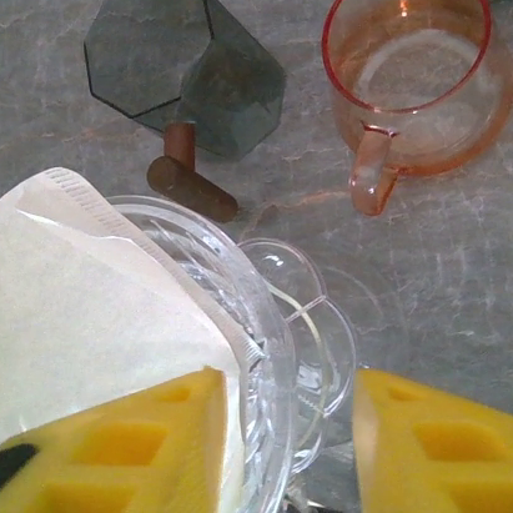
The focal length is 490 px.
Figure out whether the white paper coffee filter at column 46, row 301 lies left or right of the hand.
Easy: left.

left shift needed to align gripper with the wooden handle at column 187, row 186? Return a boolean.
True

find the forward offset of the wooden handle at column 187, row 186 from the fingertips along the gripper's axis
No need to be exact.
Estimated 17 cm.

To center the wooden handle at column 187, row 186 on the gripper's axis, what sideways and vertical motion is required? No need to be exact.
Go 5 cm left and 3 cm down.

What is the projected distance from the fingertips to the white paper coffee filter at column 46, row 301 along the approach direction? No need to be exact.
3 cm forward.

